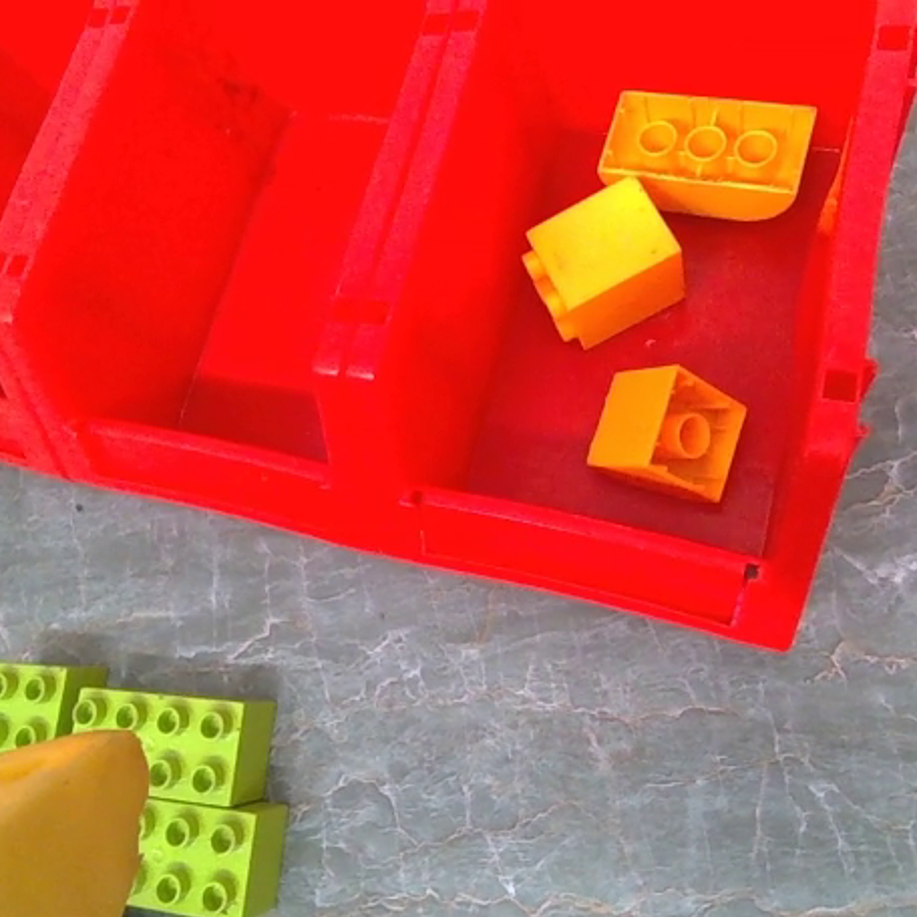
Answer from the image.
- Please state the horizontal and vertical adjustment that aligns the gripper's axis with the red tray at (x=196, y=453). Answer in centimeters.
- Move 10.8 centimeters left and 2.7 centimeters down.
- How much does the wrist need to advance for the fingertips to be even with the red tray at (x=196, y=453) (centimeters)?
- That'd be 15.2 centimeters.
